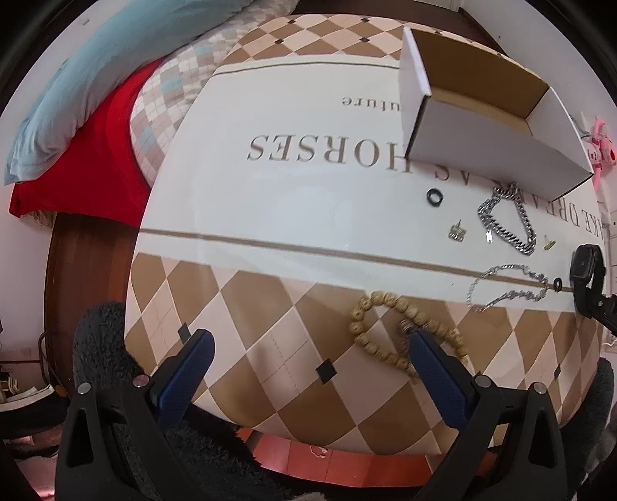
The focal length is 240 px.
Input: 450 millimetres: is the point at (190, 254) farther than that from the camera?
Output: nope
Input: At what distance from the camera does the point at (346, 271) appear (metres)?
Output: 0.161 metres
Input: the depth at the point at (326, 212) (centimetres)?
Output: 17.0 centimetres
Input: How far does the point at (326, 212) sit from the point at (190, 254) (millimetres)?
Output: 117 millimetres
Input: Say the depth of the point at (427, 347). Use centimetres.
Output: 9.2 centimetres
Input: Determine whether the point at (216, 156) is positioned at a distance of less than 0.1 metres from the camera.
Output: nope
